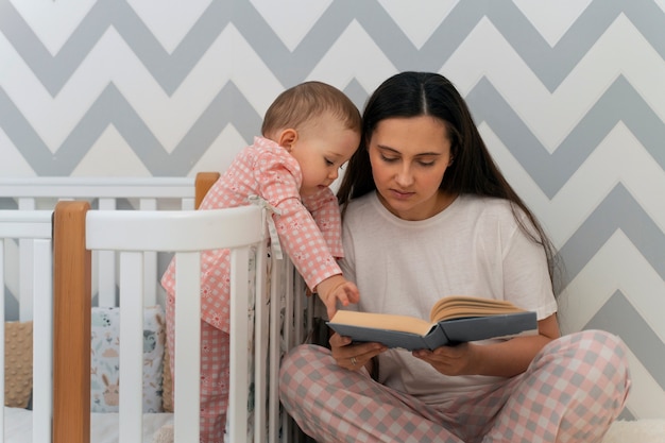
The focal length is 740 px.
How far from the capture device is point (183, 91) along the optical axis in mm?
1645

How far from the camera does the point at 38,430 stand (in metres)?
0.96

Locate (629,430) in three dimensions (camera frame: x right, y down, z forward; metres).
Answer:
(0.62, 0.43, 1.54)

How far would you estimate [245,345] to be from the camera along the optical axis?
1017 millimetres

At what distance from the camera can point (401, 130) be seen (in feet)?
4.10

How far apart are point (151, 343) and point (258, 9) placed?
0.76 m

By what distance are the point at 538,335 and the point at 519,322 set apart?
0.44m

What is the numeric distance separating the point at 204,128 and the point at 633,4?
0.95 metres

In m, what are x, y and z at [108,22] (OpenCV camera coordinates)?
(-0.50, -0.44, 1.65)

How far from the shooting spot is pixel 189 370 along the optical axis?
93 centimetres

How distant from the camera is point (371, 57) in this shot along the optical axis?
1.60m

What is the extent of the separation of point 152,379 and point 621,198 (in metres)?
1.07

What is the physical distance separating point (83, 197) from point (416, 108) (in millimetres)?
786

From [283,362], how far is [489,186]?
1.65 feet

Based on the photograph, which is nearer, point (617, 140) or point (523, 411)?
point (523, 411)

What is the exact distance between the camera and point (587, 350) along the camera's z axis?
1.07 m

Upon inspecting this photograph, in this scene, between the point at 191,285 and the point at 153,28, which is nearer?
the point at 191,285

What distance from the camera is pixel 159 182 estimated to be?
5.25ft

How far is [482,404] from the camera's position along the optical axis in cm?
128

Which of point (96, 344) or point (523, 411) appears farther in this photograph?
point (96, 344)

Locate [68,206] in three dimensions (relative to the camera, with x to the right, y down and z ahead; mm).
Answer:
(-337, -19, 944)
